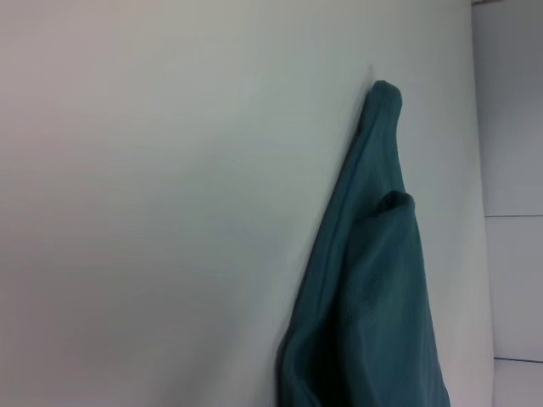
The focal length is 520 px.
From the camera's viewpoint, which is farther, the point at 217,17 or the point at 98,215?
the point at 217,17

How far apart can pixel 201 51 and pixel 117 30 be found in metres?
0.03

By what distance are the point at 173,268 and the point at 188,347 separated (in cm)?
2.1

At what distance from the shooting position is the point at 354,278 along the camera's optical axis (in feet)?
0.71

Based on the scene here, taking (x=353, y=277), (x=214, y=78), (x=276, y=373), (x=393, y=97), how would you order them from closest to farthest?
(x=214, y=78) → (x=276, y=373) → (x=353, y=277) → (x=393, y=97)

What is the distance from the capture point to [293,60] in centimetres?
19.0

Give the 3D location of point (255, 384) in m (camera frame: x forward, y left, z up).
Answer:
(0.157, 0.003, -0.054)

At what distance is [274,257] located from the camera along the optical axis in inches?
6.77

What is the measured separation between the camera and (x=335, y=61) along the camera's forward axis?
23.5 centimetres

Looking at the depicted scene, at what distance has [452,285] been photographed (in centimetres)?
57.8

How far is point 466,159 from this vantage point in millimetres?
722

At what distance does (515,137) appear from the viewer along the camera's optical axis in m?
0.88

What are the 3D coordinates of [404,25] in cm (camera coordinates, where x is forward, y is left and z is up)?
(37.6, -10.0, 13.1)

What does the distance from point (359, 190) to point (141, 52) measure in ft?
0.49

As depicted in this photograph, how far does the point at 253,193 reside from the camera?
0.522 ft

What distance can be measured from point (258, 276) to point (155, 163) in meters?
0.06

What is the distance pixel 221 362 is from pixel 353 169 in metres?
0.12

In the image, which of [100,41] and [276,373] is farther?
[276,373]

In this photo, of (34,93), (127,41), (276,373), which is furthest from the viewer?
(276,373)

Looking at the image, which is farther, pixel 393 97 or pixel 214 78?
pixel 393 97

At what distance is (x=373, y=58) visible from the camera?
0.970 ft

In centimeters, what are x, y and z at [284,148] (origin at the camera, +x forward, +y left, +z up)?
(18.1, -0.7, 2.1)

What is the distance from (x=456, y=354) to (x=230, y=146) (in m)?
0.53
